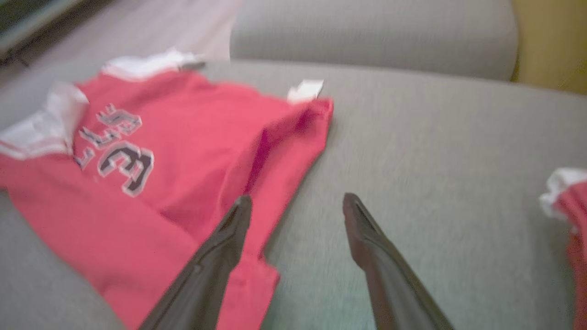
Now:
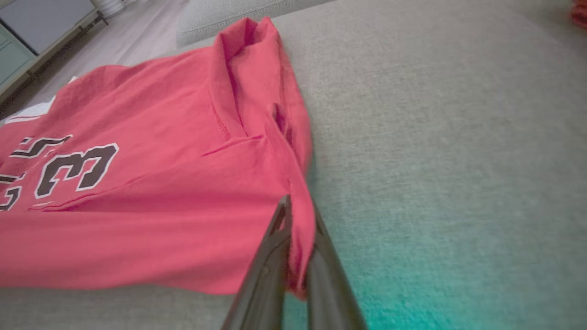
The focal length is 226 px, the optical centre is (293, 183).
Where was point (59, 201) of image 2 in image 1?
[72, 246]
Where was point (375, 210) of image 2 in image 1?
out of view
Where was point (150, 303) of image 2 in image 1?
out of view
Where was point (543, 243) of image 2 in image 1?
out of view
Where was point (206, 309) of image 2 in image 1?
out of view
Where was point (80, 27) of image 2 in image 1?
out of view
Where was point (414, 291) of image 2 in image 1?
out of view
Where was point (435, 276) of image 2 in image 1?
out of view
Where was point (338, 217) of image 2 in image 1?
out of view
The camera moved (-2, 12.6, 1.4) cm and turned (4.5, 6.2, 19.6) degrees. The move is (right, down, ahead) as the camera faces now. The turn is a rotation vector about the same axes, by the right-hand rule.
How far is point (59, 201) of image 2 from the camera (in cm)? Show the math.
Same point in image 1: (72, 246)
Lens distortion: too large to triangulate
Depth by eye: about 15.4 cm
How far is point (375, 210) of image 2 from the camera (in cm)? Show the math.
Same point in image 1: out of view, so can't triangulate
Depth by eye: about 10.5 cm
